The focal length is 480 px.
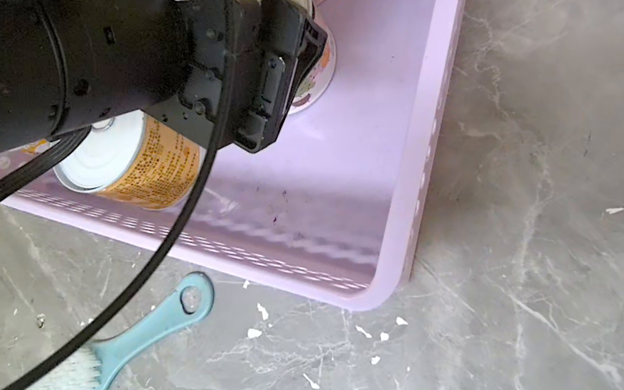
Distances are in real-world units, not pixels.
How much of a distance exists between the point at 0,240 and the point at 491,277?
390 mm

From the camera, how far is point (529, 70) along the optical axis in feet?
0.903

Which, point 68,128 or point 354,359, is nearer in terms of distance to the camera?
point 68,128

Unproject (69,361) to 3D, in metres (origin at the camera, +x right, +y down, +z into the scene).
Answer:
(-0.165, 0.107, 0.348)

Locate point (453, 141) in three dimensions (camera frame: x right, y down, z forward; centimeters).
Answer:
(8.7, -3.0, 28.5)

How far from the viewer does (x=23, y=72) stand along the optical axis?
0.471 ft

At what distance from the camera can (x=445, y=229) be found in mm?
277

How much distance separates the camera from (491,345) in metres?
0.257

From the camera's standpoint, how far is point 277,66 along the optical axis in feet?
0.698

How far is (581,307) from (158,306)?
10.44 inches

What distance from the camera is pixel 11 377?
384mm

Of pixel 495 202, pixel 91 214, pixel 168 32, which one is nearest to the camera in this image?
pixel 168 32

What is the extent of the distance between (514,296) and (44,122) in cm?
23.1

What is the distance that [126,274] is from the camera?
1.187ft

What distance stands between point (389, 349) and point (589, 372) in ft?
0.340

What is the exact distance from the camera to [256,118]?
0.737 feet

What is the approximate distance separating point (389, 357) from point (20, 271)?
0.305 meters

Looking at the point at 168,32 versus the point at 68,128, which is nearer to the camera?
the point at 68,128

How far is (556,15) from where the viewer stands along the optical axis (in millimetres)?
274

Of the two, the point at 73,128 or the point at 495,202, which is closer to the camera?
the point at 73,128

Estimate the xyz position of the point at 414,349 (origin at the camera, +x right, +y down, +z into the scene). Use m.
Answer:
(0.060, 0.081, 0.273)

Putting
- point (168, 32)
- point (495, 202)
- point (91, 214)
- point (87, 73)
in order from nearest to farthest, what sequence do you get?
point (87, 73) < point (168, 32) < point (495, 202) < point (91, 214)

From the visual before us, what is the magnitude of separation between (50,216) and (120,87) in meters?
0.144
